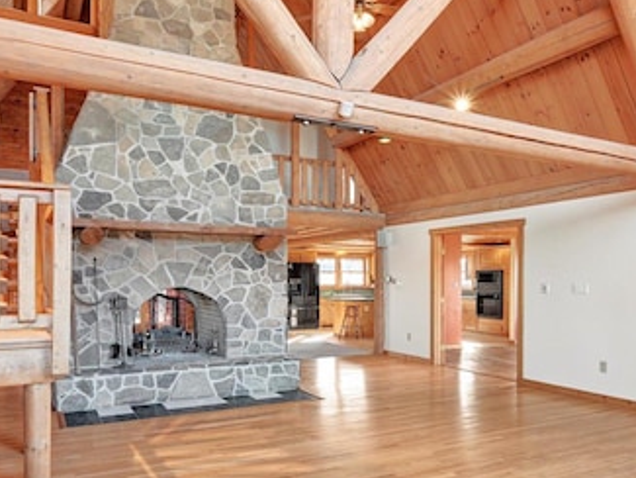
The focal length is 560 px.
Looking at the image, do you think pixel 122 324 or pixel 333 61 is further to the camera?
pixel 122 324

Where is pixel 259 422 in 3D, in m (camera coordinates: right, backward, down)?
(-0.51, -4.79, 1.60)

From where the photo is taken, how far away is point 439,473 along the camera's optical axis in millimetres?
3520

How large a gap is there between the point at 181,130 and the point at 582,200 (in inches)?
169

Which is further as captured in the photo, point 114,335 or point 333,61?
point 114,335

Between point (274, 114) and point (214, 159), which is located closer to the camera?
point (274, 114)

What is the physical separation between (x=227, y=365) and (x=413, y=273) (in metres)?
3.67

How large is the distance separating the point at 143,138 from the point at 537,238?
4.47 m

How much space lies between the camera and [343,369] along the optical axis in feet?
24.6

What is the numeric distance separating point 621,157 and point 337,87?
97.4 inches

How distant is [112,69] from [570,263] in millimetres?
5145

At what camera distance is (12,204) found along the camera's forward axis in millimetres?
3445

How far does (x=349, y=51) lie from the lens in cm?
333

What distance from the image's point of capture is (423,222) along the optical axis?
828cm

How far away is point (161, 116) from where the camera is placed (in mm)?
5811

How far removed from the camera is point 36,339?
10.6 ft

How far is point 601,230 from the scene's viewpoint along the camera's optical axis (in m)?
5.78

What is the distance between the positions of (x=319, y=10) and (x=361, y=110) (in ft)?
2.04

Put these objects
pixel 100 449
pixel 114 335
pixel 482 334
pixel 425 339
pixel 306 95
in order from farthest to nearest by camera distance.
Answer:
pixel 482 334
pixel 425 339
pixel 114 335
pixel 100 449
pixel 306 95

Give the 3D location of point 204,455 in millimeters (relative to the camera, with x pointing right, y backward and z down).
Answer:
(-805, -3901, 1548)

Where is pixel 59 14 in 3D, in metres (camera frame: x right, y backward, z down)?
(-4.44, -10.08, -3.82)

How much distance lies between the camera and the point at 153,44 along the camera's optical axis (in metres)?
5.79

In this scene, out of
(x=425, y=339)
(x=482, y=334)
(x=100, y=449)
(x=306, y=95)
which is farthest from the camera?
(x=482, y=334)
